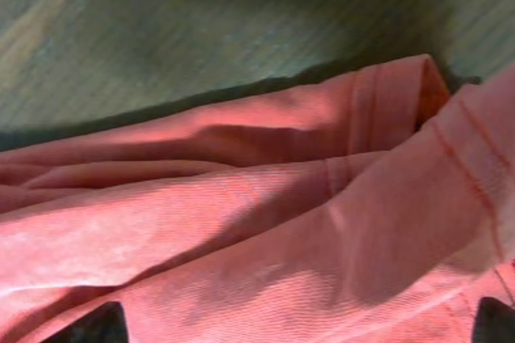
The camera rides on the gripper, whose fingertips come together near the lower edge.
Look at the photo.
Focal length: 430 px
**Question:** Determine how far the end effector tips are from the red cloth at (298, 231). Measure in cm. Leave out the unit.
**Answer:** 3.7

